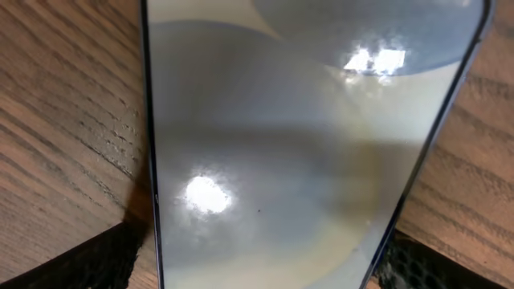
Relative to the jaws, the side-to-side position of the phone is 1.3 cm to the right.
To line the gripper up with the phone in its own frame, it must move 5.5 cm up.
Along the camera's viewing axis, the phone is 7.1 cm out.
